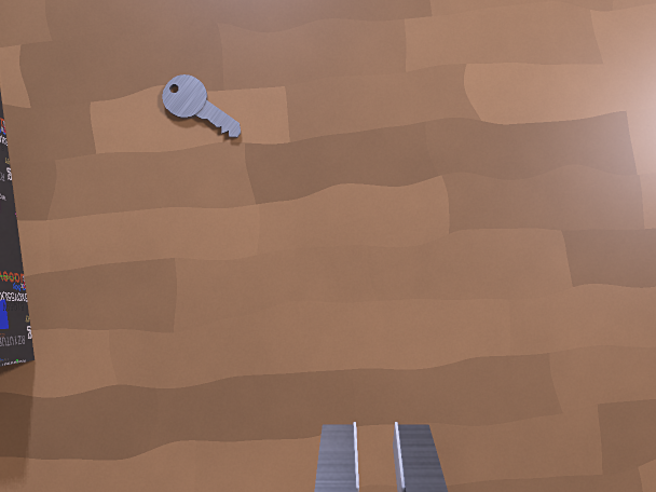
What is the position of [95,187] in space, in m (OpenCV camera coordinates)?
(-0.100, -0.025, 0.249)

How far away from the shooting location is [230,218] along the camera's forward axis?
0.816ft

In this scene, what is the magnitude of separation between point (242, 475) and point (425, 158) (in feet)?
0.504

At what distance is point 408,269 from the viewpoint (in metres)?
0.248

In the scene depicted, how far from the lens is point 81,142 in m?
0.251

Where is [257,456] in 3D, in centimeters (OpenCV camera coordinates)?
(-2.9, 8.6, 23.8)

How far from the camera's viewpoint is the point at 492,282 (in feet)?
0.813

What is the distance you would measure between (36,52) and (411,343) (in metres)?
0.206

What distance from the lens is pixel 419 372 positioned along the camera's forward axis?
243mm

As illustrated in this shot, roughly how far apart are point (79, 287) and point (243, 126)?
0.097 metres

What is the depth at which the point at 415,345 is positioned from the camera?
0.244m

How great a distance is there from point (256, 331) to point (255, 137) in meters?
0.084

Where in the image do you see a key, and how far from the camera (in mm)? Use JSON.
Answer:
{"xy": [196, 105], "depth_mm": 251}

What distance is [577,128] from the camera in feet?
0.841

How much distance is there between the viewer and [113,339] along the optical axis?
0.242 metres
